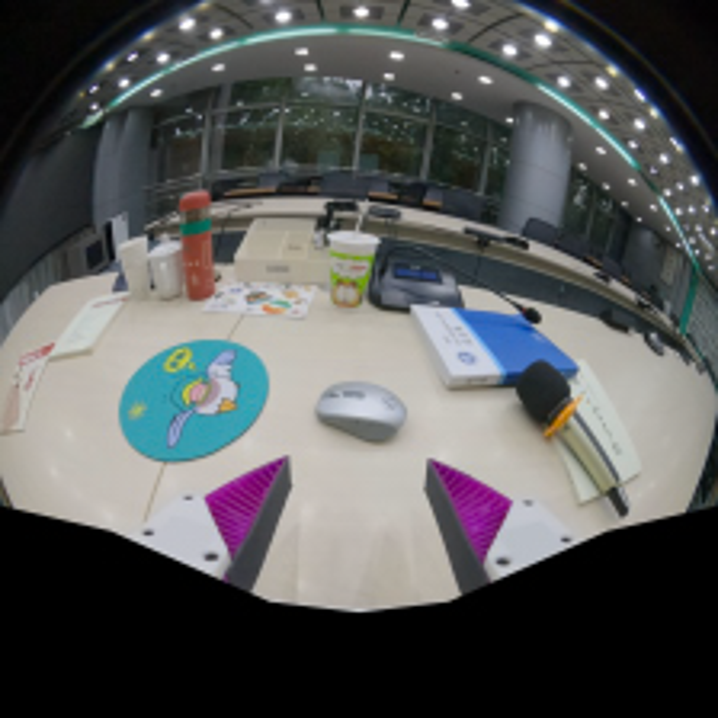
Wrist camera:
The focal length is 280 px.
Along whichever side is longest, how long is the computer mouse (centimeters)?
9.1
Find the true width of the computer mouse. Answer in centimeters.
5.9
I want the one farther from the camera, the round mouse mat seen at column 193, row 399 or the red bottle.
red bottle
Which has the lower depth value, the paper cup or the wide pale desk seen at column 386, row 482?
wide pale desk
